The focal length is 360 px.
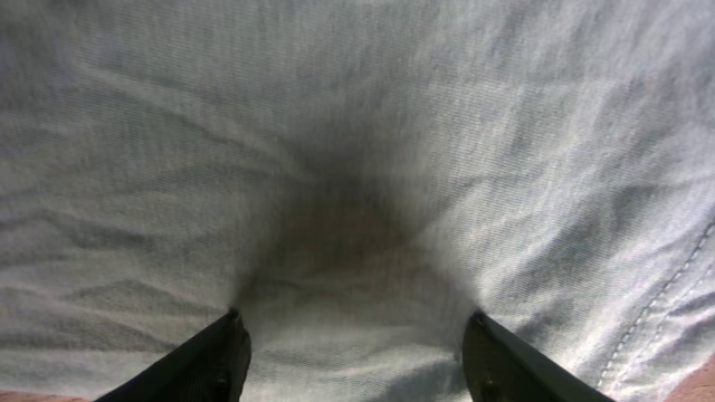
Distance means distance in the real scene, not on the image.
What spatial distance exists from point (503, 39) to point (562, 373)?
0.06 metres

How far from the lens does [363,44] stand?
66 mm

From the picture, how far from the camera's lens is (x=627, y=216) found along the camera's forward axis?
80mm

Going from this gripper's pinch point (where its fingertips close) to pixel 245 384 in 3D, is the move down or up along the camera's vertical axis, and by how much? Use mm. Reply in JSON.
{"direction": "down", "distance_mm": 18}

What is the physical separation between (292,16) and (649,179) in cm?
8.0

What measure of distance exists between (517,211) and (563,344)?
0.141 feet

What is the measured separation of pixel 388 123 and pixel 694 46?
0.06 metres

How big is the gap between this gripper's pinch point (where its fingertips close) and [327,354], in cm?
1.0

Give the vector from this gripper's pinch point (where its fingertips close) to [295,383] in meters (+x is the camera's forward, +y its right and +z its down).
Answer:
(0.007, -0.016, 0.017)

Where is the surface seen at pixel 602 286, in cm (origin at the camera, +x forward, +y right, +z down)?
(8.7, 6.0, 2.1)

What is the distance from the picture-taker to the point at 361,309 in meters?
0.09

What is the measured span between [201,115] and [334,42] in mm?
30

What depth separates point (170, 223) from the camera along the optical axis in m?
0.08

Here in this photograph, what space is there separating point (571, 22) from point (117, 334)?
0.12 meters

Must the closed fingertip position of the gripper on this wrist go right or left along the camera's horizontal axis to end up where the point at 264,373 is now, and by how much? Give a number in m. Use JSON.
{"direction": "left", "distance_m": 0.025}

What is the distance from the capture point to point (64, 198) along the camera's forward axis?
0.08m

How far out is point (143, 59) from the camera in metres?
0.07

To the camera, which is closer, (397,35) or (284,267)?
(397,35)

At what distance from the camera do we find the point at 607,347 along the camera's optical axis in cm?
9.5

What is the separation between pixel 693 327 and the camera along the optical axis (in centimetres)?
9.2

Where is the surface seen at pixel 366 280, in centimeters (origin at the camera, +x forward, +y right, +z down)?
(8.7, 0.3, 2.0)

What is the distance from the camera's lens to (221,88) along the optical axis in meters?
0.07

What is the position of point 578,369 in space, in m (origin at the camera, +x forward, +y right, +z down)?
(0.098, 0.061, 0.046)

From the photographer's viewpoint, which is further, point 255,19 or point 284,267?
point 284,267
